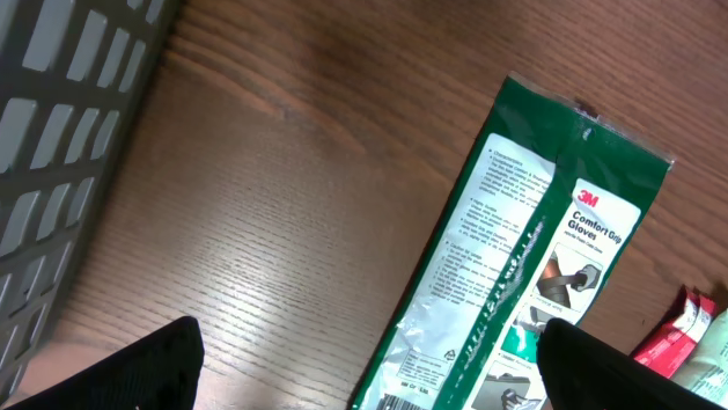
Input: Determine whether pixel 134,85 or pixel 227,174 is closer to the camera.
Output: pixel 134,85
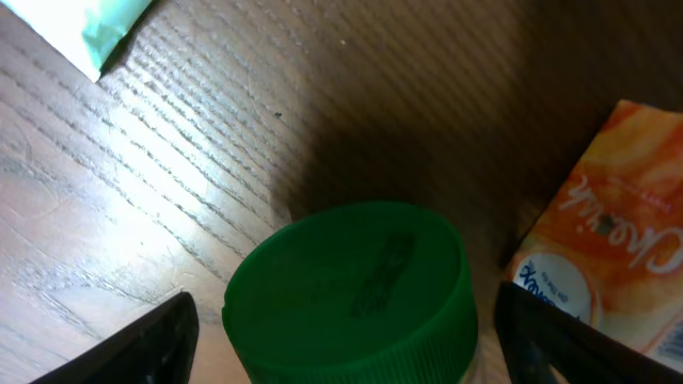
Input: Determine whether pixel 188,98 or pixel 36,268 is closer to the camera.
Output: pixel 188,98
